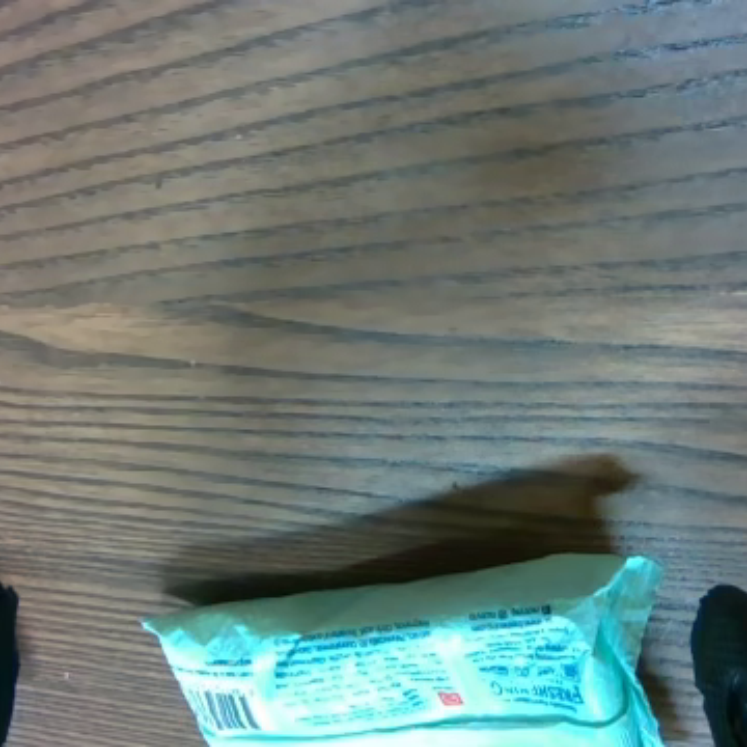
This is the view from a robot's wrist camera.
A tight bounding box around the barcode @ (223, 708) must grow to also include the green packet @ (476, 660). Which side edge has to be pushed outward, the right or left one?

right

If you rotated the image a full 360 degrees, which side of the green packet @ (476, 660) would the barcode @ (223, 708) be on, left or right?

left

